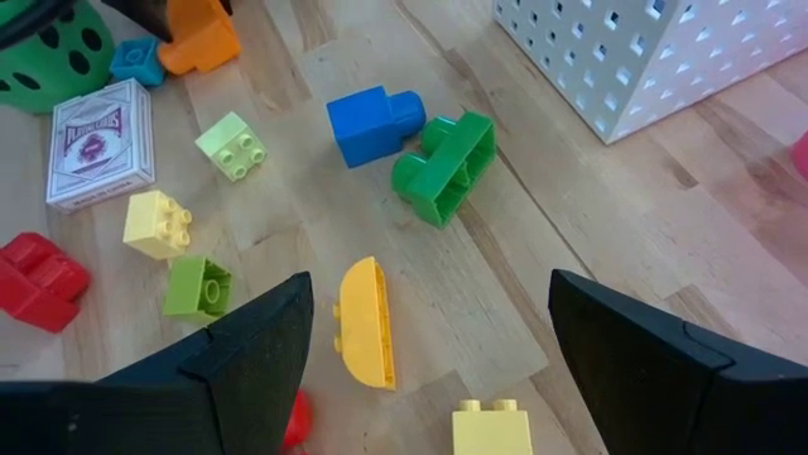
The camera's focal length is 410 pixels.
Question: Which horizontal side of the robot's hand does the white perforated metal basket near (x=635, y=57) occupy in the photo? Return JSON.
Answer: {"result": "right"}

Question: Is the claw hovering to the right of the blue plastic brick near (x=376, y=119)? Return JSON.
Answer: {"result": true}

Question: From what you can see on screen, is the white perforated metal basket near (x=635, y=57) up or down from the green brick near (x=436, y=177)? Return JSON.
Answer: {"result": "up"}

